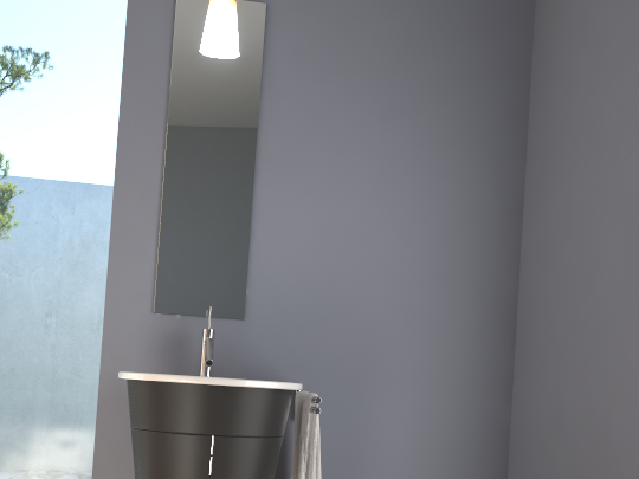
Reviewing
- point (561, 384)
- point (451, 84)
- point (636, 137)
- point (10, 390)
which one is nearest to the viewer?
point (636, 137)

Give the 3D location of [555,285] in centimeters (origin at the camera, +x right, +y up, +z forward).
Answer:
(89, -18, 395)

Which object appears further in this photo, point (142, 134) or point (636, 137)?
point (142, 134)

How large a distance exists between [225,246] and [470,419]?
122 cm

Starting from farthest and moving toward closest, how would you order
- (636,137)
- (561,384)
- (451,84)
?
(451,84) → (561,384) → (636,137)

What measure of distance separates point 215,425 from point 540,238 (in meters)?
1.56

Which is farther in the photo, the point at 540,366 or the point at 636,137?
the point at 540,366

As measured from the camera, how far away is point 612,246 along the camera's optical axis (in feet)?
11.5

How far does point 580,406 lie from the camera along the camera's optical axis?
3610 mm

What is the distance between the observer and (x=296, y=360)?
13.6ft

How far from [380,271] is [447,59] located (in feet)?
3.04

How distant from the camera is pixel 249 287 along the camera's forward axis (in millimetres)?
4146

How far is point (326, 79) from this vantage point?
4308 millimetres

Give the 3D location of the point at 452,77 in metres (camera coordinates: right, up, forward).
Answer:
(0.55, 0.66, 4.40)

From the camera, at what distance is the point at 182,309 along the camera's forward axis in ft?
13.4

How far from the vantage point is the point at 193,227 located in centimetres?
413

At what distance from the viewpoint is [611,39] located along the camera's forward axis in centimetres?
371

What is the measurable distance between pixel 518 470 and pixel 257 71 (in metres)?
1.90

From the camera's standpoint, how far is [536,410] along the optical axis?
4000mm

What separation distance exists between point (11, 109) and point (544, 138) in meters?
2.11

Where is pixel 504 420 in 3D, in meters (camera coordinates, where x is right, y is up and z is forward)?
(0.76, -0.74, 4.26)

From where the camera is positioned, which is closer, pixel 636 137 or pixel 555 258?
pixel 636 137

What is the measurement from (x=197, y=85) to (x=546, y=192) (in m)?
1.44
